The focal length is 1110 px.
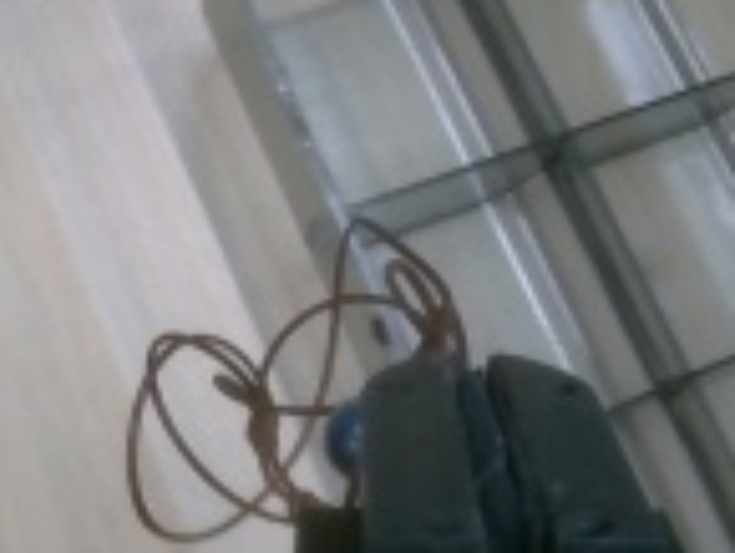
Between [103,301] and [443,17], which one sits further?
[443,17]

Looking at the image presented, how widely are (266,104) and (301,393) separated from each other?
0.06 metres

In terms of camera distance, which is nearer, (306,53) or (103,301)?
(103,301)

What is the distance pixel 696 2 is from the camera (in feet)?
0.95

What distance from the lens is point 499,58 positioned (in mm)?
275

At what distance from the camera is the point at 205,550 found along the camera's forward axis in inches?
8.86

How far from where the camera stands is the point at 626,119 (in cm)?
25.3

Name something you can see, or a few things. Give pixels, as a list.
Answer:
- wire [271, 413]

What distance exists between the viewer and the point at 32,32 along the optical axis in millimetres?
258

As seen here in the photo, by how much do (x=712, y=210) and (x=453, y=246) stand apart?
2.62 inches

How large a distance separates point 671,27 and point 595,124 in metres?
0.05

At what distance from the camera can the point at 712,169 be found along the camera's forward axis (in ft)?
0.90

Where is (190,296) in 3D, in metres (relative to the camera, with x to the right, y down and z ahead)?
(-0.039, 0.005, 0.243)

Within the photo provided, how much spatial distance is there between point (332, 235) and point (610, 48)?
10.0 cm

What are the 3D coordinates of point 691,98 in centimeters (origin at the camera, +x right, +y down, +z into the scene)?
(7.4, -4.0, 25.7)

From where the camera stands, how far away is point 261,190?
255 mm

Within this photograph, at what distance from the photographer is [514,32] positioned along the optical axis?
27.8 cm
